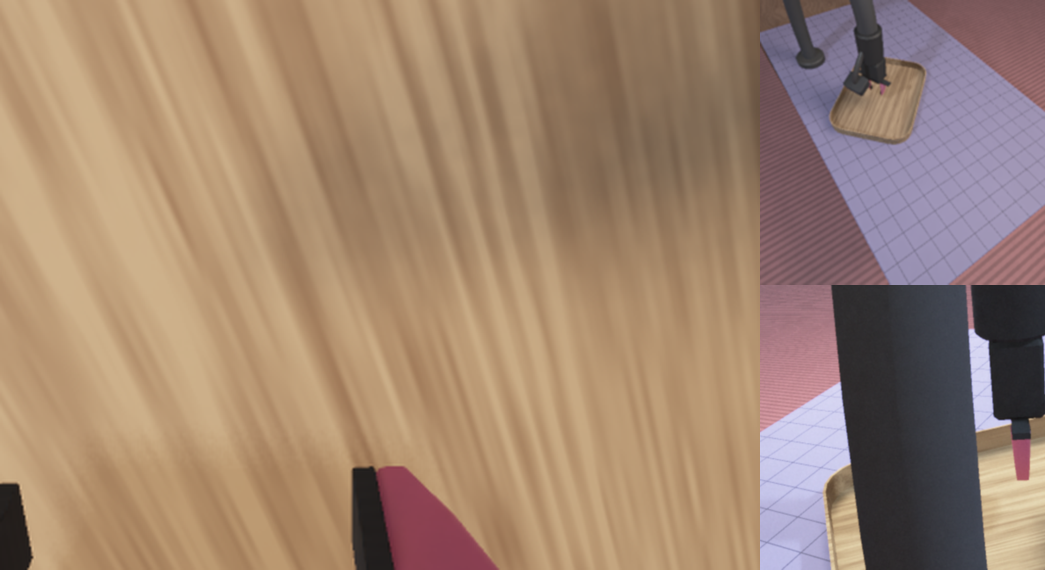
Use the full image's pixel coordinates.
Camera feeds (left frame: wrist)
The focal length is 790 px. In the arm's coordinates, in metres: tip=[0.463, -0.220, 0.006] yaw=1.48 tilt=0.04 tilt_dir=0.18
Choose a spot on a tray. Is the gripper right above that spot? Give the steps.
Tray: at (309, 218)
Going straight down, the gripper lands at: (213, 312)
Error right in the picture ≈ 0.014 m
Error up in the picture ≈ 0.014 m
Picture right, in the arm's axes = (cos(yaw), sin(yaw)) = (cos(1.48), sin(1.48)) = (0.091, 0.996)
Picture up, in the arm's axes = (-sin(yaw), cos(yaw)) = (-0.996, 0.091)
Move = error right × picture right + error up × picture up = 0.014 × (0.091, 0.996) + 0.014 × (-0.996, 0.091) = (-0.013, 0.015) m
Goal = tip + move = (0.463, -0.220) + (-0.013, 0.015) = (0.450, -0.205) m
Length of the move = √((-0.013)² + 0.015²) = 0.01985 m
Lined up (within 0.02 m)? 0.01985 < 0.02, so yes
